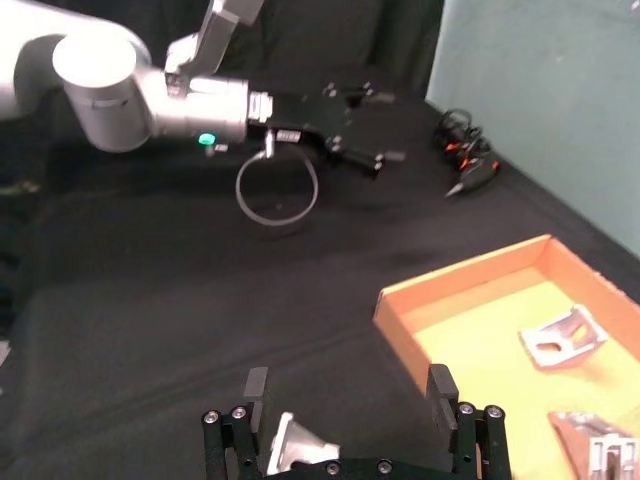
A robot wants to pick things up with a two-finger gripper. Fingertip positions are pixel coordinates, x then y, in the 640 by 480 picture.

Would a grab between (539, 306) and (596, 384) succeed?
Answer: Yes

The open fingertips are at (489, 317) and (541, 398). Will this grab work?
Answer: No

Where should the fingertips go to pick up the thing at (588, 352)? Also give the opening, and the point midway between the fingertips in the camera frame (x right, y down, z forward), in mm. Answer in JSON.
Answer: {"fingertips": [[544, 315], [580, 375]], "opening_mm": 57, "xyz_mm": [204, 87, 329]}

